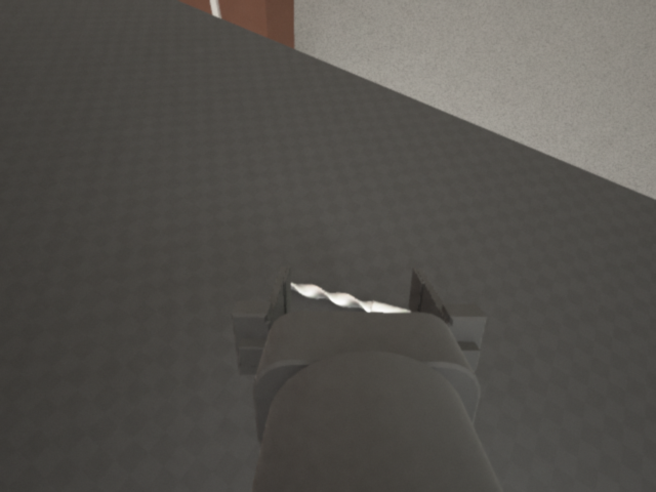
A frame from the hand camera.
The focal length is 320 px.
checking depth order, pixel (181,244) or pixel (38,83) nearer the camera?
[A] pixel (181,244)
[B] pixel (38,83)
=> [A] pixel (181,244)
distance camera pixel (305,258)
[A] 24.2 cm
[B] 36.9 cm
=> [A] 24.2 cm
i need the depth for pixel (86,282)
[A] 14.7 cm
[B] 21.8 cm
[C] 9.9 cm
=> [B] 21.8 cm
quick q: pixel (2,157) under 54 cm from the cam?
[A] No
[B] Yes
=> [B] Yes
